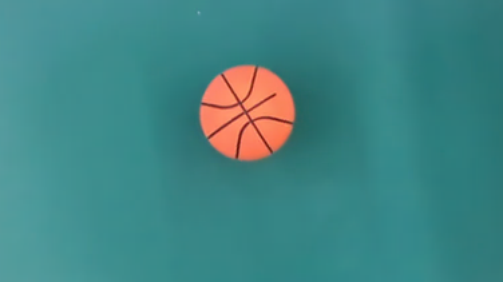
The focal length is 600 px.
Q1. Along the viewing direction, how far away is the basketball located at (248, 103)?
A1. The depth of the basketball located at (248, 103) is 36.4 centimetres.

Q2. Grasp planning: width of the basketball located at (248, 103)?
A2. Measured across, the basketball located at (248, 103) comes to 5.8 centimetres.

